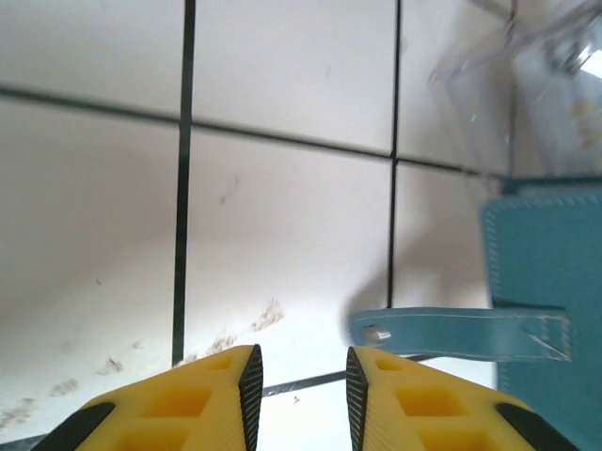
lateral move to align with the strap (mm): right by 65
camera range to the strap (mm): 152
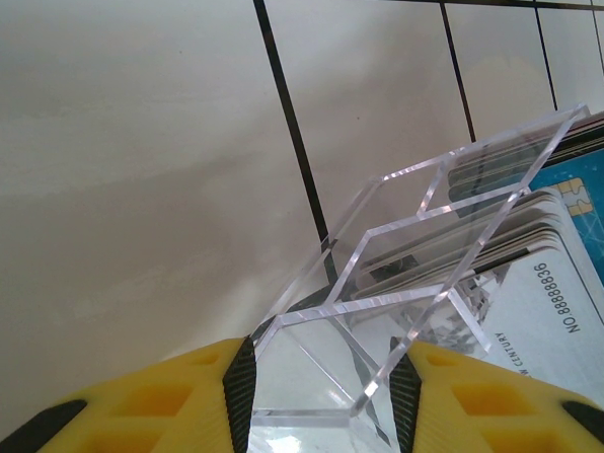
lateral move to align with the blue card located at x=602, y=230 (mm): right by 72
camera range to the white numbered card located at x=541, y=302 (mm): 94
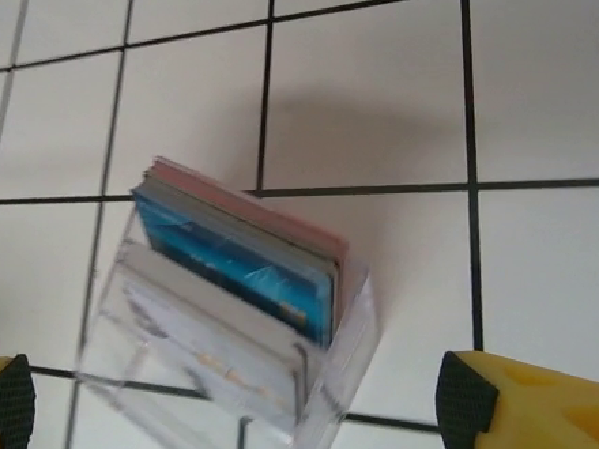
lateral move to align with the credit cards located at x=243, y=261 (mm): right by 5
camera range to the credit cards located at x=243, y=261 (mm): 192
